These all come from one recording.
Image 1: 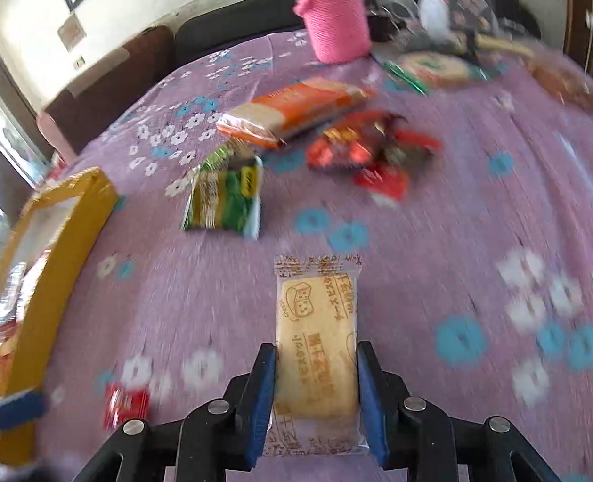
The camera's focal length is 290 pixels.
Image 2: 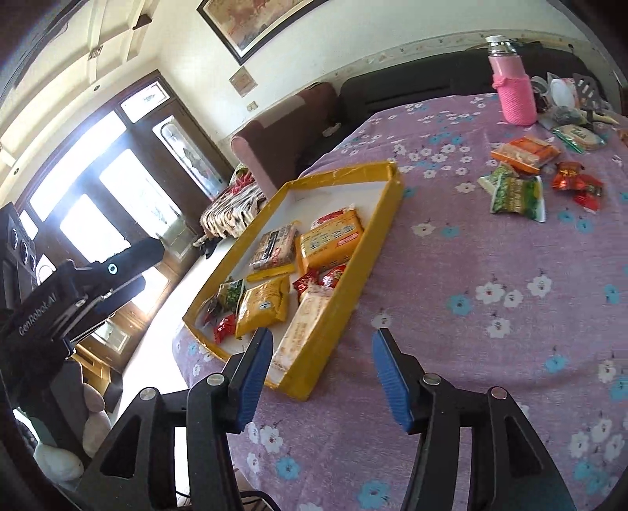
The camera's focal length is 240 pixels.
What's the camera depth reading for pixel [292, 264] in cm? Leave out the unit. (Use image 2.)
32.0
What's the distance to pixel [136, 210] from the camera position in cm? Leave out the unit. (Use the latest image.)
227.5
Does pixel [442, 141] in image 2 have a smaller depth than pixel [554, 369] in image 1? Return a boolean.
false
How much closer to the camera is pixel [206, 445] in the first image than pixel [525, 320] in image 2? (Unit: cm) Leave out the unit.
7.8
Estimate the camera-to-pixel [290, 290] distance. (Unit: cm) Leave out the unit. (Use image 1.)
12.4
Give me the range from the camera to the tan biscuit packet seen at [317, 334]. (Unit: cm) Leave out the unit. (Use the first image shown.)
11.4
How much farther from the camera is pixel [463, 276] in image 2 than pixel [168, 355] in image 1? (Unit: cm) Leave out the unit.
4.6
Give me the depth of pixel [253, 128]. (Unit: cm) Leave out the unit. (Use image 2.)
120.9
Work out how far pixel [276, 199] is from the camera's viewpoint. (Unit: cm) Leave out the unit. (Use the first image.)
19.8
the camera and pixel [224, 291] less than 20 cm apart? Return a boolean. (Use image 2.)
false
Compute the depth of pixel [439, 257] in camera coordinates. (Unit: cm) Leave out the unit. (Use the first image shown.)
14.0
